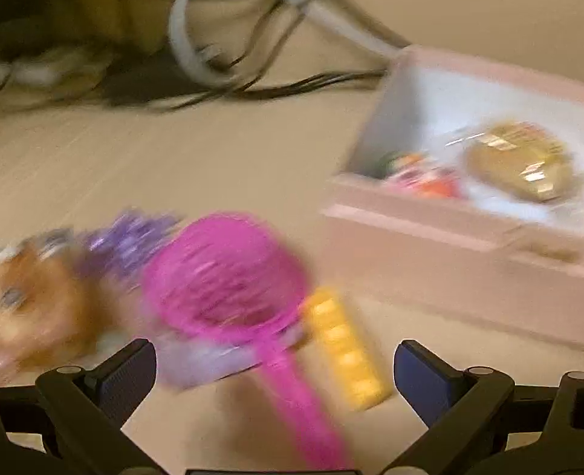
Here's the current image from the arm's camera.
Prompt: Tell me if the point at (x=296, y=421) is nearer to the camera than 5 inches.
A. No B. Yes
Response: A. No

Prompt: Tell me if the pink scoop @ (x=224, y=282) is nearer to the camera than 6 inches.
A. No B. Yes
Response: A. No

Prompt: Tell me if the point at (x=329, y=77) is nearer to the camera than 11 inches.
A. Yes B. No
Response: B. No

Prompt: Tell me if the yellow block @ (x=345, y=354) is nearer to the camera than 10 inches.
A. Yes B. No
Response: A. Yes

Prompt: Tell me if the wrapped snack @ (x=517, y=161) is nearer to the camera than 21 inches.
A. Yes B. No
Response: A. Yes

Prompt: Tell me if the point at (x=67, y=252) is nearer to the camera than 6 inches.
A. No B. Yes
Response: A. No

